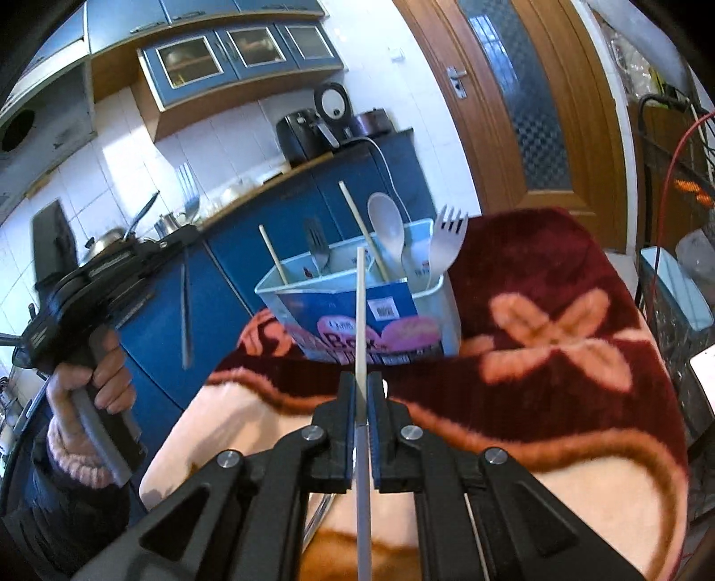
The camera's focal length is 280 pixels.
Give the depth of the spot at pixel x=292, y=340 relative to the camera. Measure in inches. A rough figure will do.
Answer: Approx. 16 inches.
Estimate the real-world distance between the spot at pixel x=342, y=335 and the spot at pixel x=514, y=169. Measure in inches. A rough figure will do.
Answer: Approx. 53 inches.
please estimate depth for the spot at pixel x=456, y=360
Measure in inches. A rough figure will do.
Answer: Approx. 9 inches.
Give me the direct distance from the spot at pixel x=292, y=340 to the spot at pixel x=456, y=360. Measure in inches. A rough figure will do.
Answer: Approx. 10 inches.
When you look at this photo, can you tell me which of the two, the spot at pixel x=530, y=330 or the spot at pixel x=468, y=391, is positioned farther away from the camera that took it?
Answer: The spot at pixel x=530, y=330.
what is distance of the spot at pixel x=342, y=335 to the camera
Measure in inches. A rough figure will do.
Answer: Approx. 10 inches.
